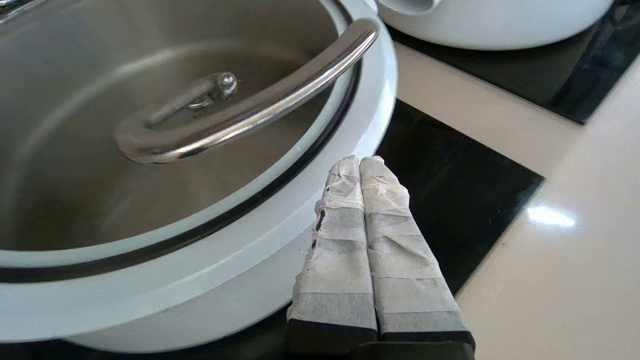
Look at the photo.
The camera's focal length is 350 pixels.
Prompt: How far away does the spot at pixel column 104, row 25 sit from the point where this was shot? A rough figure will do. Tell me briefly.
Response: It's 332 mm away.

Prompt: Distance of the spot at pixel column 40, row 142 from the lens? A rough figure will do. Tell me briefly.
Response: Close to 314 mm.

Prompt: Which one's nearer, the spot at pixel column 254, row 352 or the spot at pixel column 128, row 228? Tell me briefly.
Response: The spot at pixel column 254, row 352 is the nearer one.

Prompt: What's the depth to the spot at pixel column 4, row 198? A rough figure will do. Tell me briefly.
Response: The depth is 281 mm.

